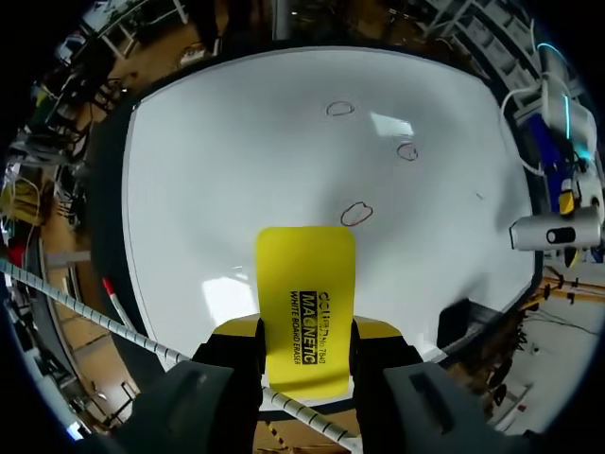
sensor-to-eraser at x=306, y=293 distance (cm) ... 8.6
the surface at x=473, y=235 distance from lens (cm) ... 24.6
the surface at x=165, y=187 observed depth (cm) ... 22.4
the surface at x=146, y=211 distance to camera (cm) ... 22.1
